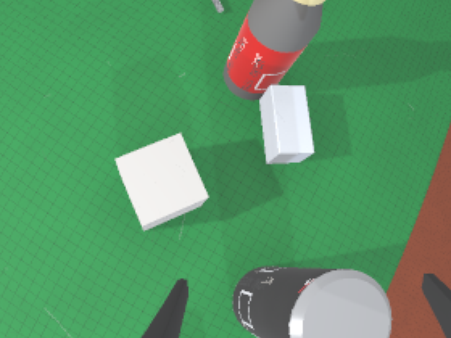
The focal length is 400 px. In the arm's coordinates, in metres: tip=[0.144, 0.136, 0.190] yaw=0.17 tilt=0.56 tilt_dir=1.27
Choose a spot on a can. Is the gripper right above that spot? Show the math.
Can: at (316, 317)
Going straight down, the gripper lands at: (220, 271)
Offset right in the image ≈ 0.018 m
Offset up in the image ≈ -0.016 m
Image right, in the arm's axes = (cos(yaw), sin(yaw)) = (cos(0.17), sin(0.17)) = (0.986, 0.169)
Image up, in the arm's axes = (-sin(yaw), cos(yaw)) = (-0.169, 0.986)
Move = offset right * image right + offset up * image up = 0.018 * (0.986, 0.169) + (-0.016) * (-0.169, 0.986) = (0.020, -0.013) m
Goal = tip + move = (0.144, 0.136) + (0.020, -0.013) = (0.164, 0.123) m
Length of the move = sqrt(0.020^2 + (-0.013)^2) = 0.024 m
Lined up (within 0.02 m)? 0.024 >= 0.02, so no
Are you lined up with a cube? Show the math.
Cube: at (161, 181)
Going straight down, the gripper lands at: (220, 271)
Offset right in the image ≈ -0.046 m
Offset up in the image ≈ 0.058 m
Image right, in the arm's axes = (cos(yaw), sin(yaw)) = (cos(0.17), sin(0.17)) = (0.986, 0.169)
Image up, in the arm's axes = (-sin(yaw), cos(yaw)) = (-0.169, 0.986)
Move = offset right * image right + offset up * image up = -0.046 * (0.986, 0.169) + 0.058 * (-0.169, 0.986) = (-0.055, 0.049) m
Goal = tip + move = (0.144, 0.136) + (-0.055, 0.049) = (0.089, 0.185) m
Length of the move = sqrt((-0.055)^2 + 0.049^2) = 0.074 m
Lined up (within 0.02 m)? 0.074 >= 0.02, so no
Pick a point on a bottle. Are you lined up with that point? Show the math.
Bottle: at (279, 24)
Going straight down, the gripper lands at: (220, 271)
Offset right in the image ≈ 0.014 m
Offset up in the image ≈ 0.143 m
Image right, in the arm's axes = (cos(yaw), sin(yaw)) = (cos(0.17), sin(0.17)) = (0.986, 0.169)
Image up, in the arm's axes = (-sin(yaw), cos(yaw)) = (-0.169, 0.986)
Move = offset right * image right + offset up * image up = 0.014 * (0.986, 0.169) + 0.143 * (-0.169, 0.986) = (-0.010, 0.143) m
Goal = tip + move = (0.144, 0.136) + (-0.010, 0.143) = (0.134, 0.279) m
Length of the move = sqrt((-0.010)^2 + 0.143^2) = 0.143 m
Lined up (within 0.02 m)? 0.143 >= 0.02, so no
